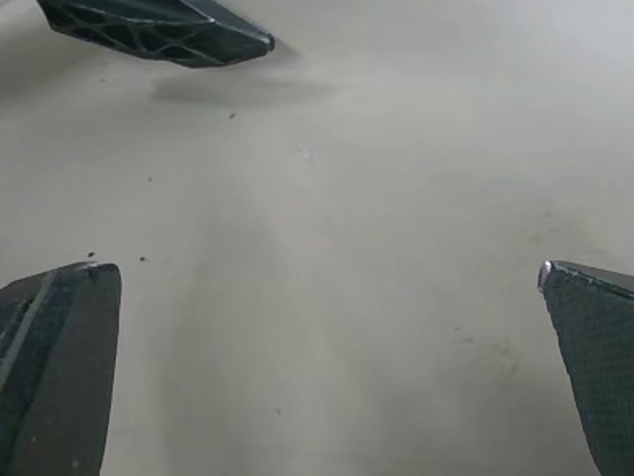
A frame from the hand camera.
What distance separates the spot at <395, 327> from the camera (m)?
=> Approximately 0.125 m.
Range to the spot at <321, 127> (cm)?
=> 17.3 cm.
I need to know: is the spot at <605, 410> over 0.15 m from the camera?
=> no
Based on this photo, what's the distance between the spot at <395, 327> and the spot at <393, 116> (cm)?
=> Around 6.8 cm.
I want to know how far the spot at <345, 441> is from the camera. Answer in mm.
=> The spot at <345, 441> sits about 110 mm away.
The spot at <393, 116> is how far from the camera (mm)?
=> Roughly 170 mm from the viewpoint.
